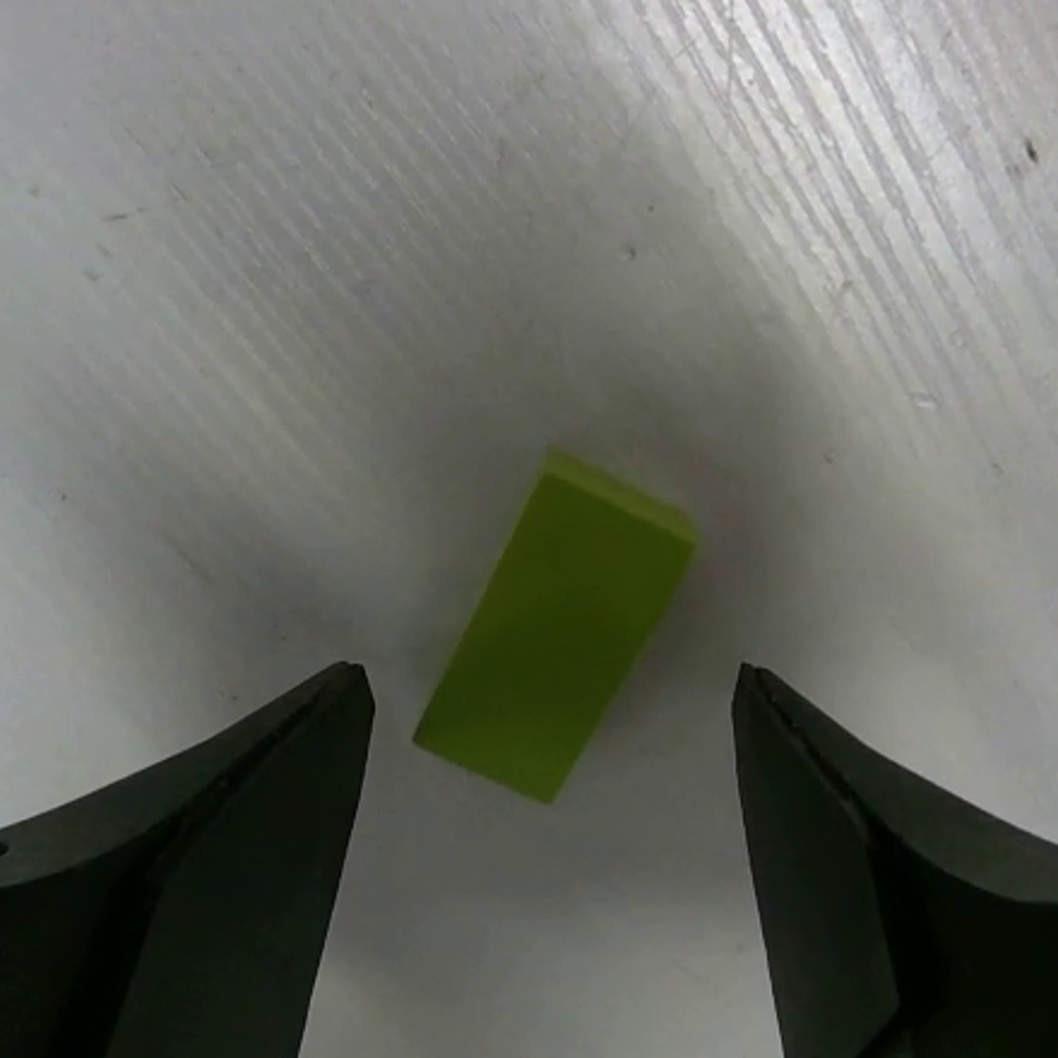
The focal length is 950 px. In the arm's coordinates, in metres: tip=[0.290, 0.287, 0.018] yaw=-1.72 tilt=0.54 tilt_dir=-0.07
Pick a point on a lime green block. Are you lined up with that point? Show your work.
Lime green block: pixel (597, 556)
Spot straight below the gripper: (550, 688)
Offset right in the picture ≈ 0.007 m
Offset up in the picture ≈ 0.025 m
Picture right, in the arm's axes = (cos(yaw), sin(yaw)) = (cos(-1.72), sin(-1.72)) = (-0.149, -0.989)
Picture up, in the arm's axes = (-sin(yaw), cos(yaw)) = (0.989, -0.149)
Move = offset right * picture right + offset up * picture up = 0.007 * (-0.149, -0.989) + 0.025 * (0.989, -0.149) = (0.024, -0.011) m
Goal = tip + move = (0.290, 0.287) + (0.024, -0.011) = (0.314, 0.276) m
Length of the move = sqrt(0.024^2 + (-0.011)^2) = 0.026 m
Lined up (within 0.02 m)? 0.026 >= 0.02, so no
